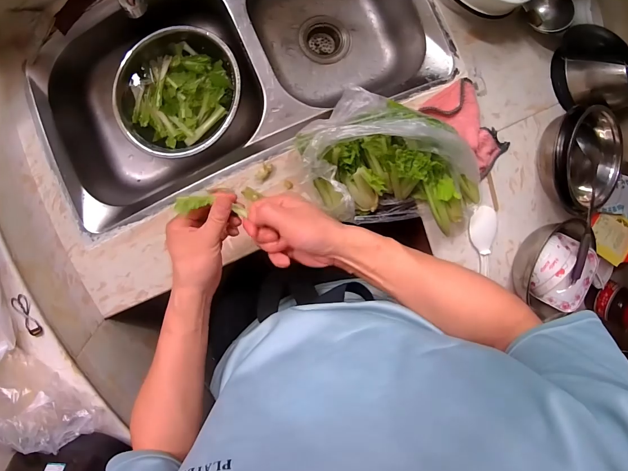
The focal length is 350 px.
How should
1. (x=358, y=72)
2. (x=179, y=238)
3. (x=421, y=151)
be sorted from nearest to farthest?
1. (x=179, y=238)
2. (x=421, y=151)
3. (x=358, y=72)

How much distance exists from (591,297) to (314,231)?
2.447 feet

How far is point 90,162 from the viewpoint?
65.3cm

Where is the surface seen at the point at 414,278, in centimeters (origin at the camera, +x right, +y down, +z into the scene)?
(11.1, 4.8, 37.1)

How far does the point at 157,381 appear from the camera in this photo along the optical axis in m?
0.336

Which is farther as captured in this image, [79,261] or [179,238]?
[79,261]

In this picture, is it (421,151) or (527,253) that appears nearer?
(421,151)

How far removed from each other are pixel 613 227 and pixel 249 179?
745 mm

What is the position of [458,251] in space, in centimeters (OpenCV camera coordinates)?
(27.0, 3.2, 60.7)

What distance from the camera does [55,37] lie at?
431 millimetres

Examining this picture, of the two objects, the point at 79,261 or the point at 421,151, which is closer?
the point at 421,151

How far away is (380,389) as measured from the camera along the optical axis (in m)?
0.246

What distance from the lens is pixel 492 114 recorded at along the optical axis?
21.81 inches

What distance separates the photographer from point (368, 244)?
0.376 metres

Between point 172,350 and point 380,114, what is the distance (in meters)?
0.397

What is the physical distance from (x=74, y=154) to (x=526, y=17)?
100.1cm

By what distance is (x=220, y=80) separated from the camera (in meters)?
0.592

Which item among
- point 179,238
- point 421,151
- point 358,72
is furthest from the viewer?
point 358,72

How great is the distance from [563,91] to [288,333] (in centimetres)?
67.1

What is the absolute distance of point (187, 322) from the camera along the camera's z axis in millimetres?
357

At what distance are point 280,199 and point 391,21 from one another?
0.528 metres

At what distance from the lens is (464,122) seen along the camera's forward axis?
1.707 ft

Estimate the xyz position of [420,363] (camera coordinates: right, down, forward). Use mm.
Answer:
(86, 106, 261)
